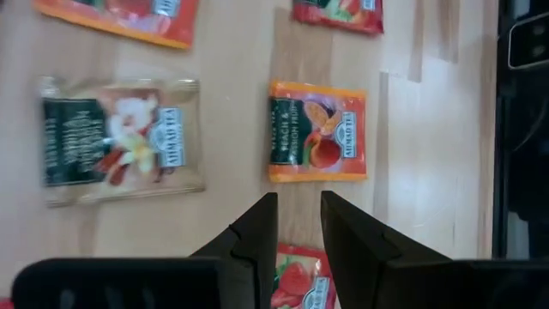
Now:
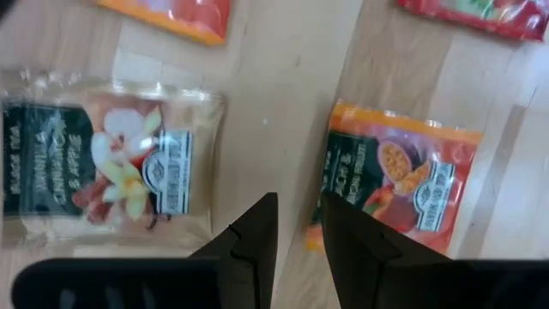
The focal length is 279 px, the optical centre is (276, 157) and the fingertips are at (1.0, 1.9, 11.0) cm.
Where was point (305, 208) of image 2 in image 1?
[265, 152]
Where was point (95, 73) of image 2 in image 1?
[104, 76]
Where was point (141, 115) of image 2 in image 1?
[142, 100]
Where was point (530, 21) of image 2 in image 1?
[373, 22]
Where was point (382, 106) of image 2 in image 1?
[300, 80]
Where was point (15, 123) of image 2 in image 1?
[50, 114]
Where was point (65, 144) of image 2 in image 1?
[88, 126]
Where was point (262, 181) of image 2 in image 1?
[233, 136]
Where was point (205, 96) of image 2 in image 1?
[185, 83]
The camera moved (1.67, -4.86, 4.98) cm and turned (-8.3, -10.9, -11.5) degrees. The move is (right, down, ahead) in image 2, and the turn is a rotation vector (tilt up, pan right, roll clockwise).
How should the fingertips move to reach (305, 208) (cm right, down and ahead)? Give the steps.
Match in image 1: (265, 152)
Lens distortion: small
Without the rotation = (265, 152) rotated by (8.3, 10.9, 11.5) degrees = (324, 114)
Shift in y = 114 - 208 = -94 px
Pixels from centre = 114 - 157 = -43 px
Depth = (focal length * move down - pixels from centre * move ahead) / shift = (279 * (-4.86) - (-43) * 4.98) / (-94) = (-1355.94 - (-214.14)) / (-94) = -1141.8 / (-94) = 12.1 cm
Right of the camera = (x - centre x) * depth / focal length = (305 - 276) * 12.1 / 279 = 1.3 cm
Down from the camera = (y - centre y) * depth / focal length = (208 - 157) * 12.1 / 279 = 2.2 cm
From the fingertips = (right, down, depth) - fingertips = (1.3, 2.2, 12.1) - (1.0, 1.9, 11.0) = (0.3, 0.3, 1.1) cm
Is that point where the fingertips would close? maybe
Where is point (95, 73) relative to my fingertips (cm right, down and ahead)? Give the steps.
Match in image 1: (104, 76)
Lens distortion: small
Without the rotation = (104, 76) rotated by (8.3, 10.9, 11.5) degrees = (185, 12)
Shift in x = 185 - 95 = 90 px
Pixels from centre = 185 - 276 = -91 px
Depth = (focal length * move right - pixels from centre * move ahead) / shift = (279 * 1.67 - (-91) * 4.98) / 90 = (465.93 - (-453.18)) / 90 = 919.11 / 90 = 10.2 cm
Right of the camera = (x - centre x) * depth / focal length = (95 - 276) * 10.2 / 279 = -6.6 cm
Down from the camera = (y - centre y) * depth / focal length = (73 - 157) * 10.2 / 279 = -3.1 cm
From the fingertips = (right, down, depth) - fingertips = (-6.6, -3.1, 10.2) - (1.0, 1.9, 11.0) = (-7.6, -5.0, -0.8) cm
Is that point where the fingertips would close? no
